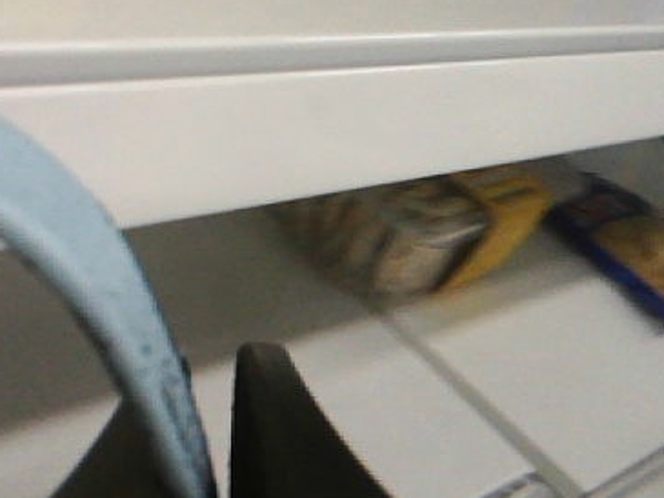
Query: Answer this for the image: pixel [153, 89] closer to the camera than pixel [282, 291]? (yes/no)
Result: Yes.
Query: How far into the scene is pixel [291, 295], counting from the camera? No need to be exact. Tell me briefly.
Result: That's 62 cm.
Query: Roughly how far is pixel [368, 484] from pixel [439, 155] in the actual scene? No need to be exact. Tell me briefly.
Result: Around 16 cm, point to point.
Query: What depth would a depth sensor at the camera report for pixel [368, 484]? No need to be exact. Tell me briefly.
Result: I'd estimate 9 cm.
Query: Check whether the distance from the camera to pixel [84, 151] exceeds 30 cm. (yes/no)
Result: No.
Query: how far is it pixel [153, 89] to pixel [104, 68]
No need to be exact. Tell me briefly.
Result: Close to 1 cm.
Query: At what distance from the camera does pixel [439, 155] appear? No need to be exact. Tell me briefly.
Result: Somewhere near 24 cm.
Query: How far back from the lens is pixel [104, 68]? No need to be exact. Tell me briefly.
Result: Close to 16 cm.
